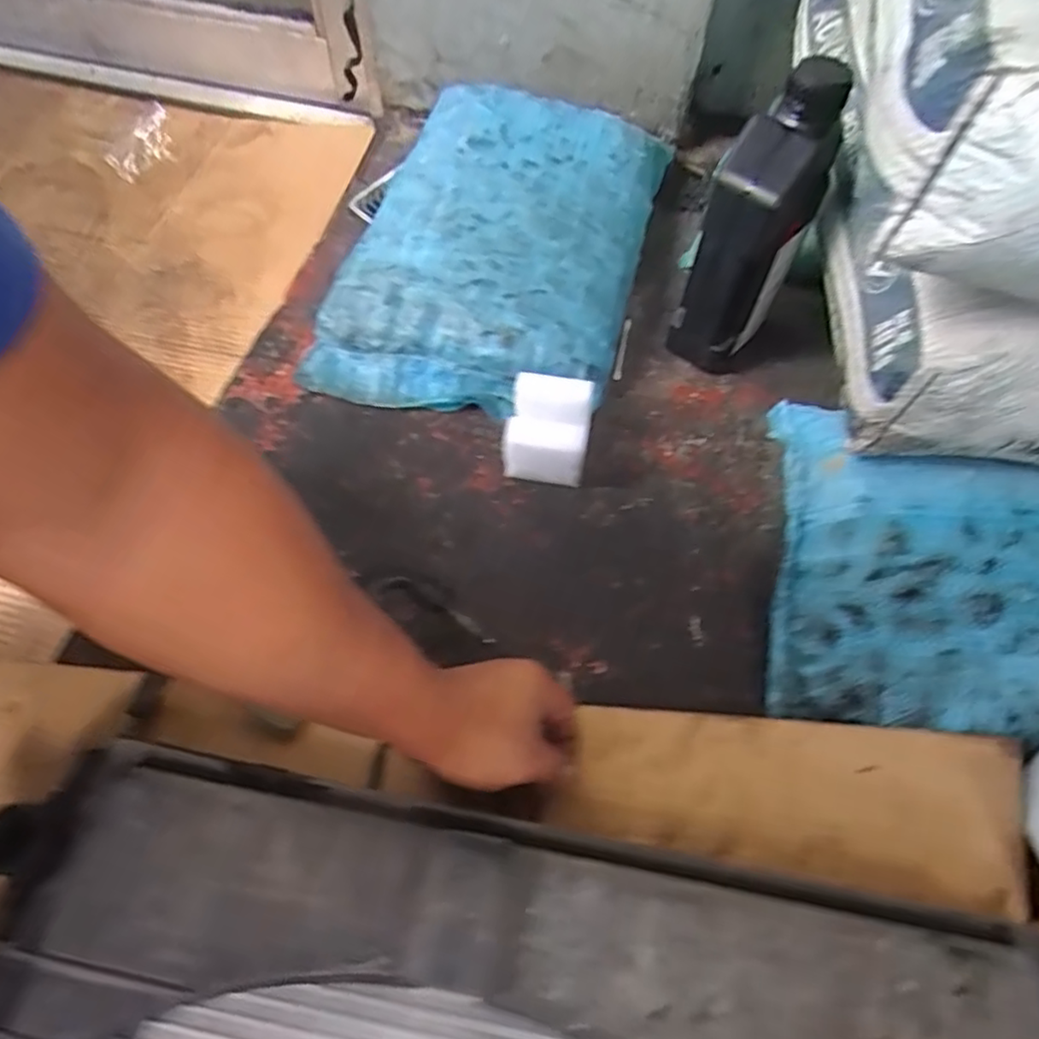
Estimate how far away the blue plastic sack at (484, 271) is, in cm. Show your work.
Edges: (524, 91), (433, 410)
Physical size ≈ 33.0 cm
Size in the image = √((524 − 433)² + (410 − 91)²) = 332 px
Focal length ≈ 670 px
Depth = focal length × physical size ÷ size in the image = 670 × 33.0 ÷ 332 = 66.6 cm
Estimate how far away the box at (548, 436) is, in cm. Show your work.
Edges: (556, 376), (538, 482)
Physical size ≈ 9.0 cm
Size in the image = √((556 − 538)² + (482 − 376)²) = 108 px
Depth = focal length × physical size ÷ size in the image = 670 × 9.0 ÷ 108 = 55.8 cm
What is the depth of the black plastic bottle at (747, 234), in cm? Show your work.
Edges: (831, 57), (682, 358)
Physical size ≈ 28.2 cm
Size in the image = √((831 − 682)² + (358 − 57)²) = 336 px
Depth = focal length × physical size ÷ size in the image = 670 × 28.2 ÷ 336 = 56.2 cm
